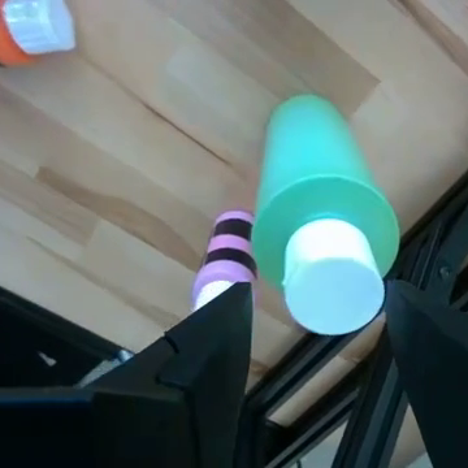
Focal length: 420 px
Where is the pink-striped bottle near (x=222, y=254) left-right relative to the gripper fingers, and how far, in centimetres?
Left by 4.7 centimetres.
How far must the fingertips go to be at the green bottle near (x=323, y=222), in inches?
1.0 inches.
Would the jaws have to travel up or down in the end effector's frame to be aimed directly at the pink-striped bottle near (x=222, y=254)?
Down.
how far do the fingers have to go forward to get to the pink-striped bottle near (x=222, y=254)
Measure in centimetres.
11.6 centimetres.
